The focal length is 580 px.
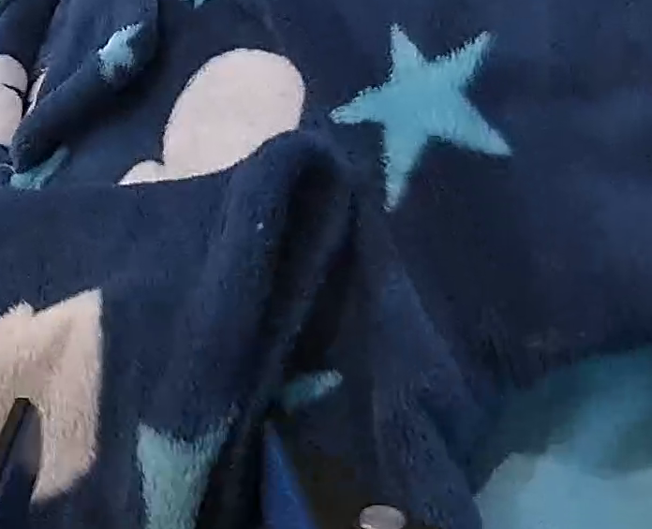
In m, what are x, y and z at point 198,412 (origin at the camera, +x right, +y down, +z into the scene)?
(-0.024, 0.029, 0.108)

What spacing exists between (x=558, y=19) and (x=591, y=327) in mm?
82

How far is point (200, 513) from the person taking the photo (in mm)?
105

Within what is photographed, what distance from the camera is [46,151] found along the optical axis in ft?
0.75

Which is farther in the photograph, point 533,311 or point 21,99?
point 21,99

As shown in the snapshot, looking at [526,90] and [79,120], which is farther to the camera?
[79,120]

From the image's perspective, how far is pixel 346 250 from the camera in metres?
0.13

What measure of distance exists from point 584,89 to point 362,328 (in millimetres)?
78

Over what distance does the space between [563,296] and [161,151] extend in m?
0.14

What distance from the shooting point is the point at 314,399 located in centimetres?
11.6

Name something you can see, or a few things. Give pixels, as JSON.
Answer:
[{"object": "garment", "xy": [252, 180]}]

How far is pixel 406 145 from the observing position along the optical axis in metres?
0.14

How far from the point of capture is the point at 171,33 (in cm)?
21.5

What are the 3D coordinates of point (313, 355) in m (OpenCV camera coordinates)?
(-0.002, 0.019, 0.121)

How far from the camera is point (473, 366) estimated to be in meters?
0.11

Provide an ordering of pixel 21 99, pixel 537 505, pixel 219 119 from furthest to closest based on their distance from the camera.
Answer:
pixel 21 99, pixel 219 119, pixel 537 505

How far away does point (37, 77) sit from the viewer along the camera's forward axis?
29.7cm
